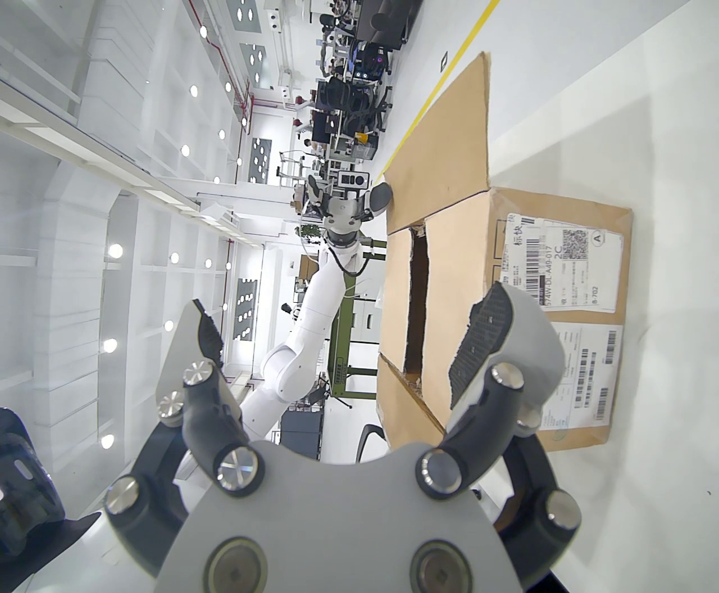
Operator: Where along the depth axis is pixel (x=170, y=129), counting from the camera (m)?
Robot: 4.67
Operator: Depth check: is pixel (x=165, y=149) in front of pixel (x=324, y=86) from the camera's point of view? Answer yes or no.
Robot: No
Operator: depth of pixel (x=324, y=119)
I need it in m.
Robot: 4.11
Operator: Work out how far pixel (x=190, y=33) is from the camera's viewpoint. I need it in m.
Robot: 4.59
